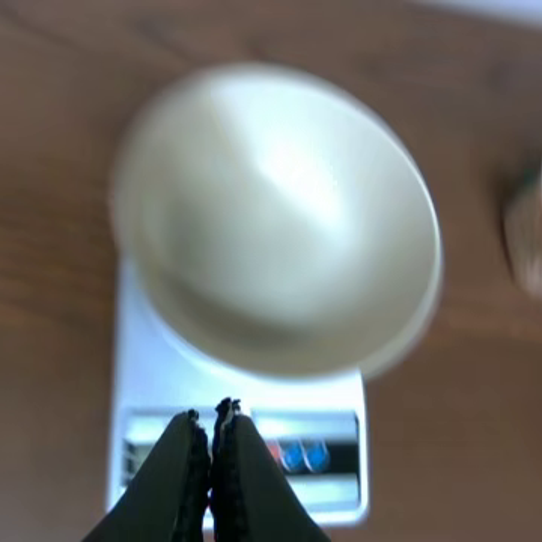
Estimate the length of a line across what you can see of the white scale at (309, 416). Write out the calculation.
Real size ≈ 15.2 cm
Edge pixels: (115, 386), (365, 406)
Size in the image = √((365 − 115)² + (406 − 386)²) = 251 px
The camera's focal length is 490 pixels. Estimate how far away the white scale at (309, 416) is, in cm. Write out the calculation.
Distance = focal length × real size ÷ size in the image = 490 × 15.2 ÷ 251 = 29.7 cm
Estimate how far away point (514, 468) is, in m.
0.334
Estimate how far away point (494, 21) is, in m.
0.498
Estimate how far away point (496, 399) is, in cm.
34.9
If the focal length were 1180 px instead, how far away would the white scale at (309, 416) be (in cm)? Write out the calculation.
Distance = focal length × real size ÷ size in the image = 1180 × 15.2 ÷ 251 = 71.5 cm
